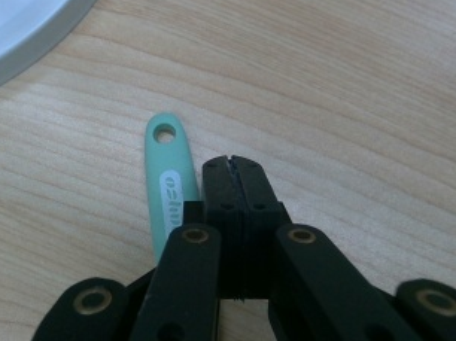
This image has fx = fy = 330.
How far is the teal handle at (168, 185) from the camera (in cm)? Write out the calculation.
Actual size ≈ 1.7 cm
Edges: (146, 188), (195, 183)
Size in the image = √((195 − 146)² + (188 − 183)²) = 49 px
Depth = focal length × actual size / size in the image = 330 × 1.7 / 49 = 11.4 cm
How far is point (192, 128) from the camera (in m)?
0.122
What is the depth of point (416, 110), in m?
0.124
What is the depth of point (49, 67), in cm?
12.9
